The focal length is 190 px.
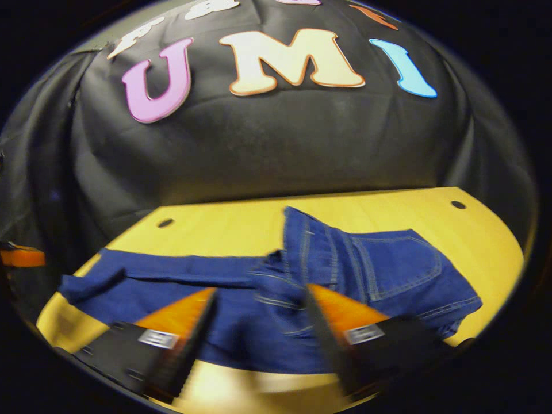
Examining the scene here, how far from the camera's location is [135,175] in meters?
0.499

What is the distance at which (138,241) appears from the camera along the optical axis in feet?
1.313

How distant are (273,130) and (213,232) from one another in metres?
0.332

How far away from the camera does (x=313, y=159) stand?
479 mm

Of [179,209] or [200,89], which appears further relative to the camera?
[179,209]

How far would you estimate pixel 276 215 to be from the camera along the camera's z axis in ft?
1.555

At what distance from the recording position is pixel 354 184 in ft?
1.678

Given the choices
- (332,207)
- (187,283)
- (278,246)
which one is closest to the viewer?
(187,283)

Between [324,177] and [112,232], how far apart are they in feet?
3.245

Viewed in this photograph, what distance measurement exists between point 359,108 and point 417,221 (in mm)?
359

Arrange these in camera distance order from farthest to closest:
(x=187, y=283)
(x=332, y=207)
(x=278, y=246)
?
1. (x=332, y=207)
2. (x=278, y=246)
3. (x=187, y=283)

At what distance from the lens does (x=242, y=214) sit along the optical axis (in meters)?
0.500

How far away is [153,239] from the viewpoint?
1.347 ft

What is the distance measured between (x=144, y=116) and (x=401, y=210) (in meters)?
0.814

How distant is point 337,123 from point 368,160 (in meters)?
0.145

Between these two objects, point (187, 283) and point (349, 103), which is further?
point (349, 103)

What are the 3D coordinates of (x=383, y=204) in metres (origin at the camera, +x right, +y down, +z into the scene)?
(0.313, -0.010, 0.467)

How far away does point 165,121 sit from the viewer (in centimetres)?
40.8

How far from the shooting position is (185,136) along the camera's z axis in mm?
439

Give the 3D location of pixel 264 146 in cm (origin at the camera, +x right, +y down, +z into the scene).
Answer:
(-2.9, -18.2, 46.2)

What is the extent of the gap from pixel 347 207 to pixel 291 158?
0.210m

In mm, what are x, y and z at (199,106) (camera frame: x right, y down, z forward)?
(-199, -312, 394)
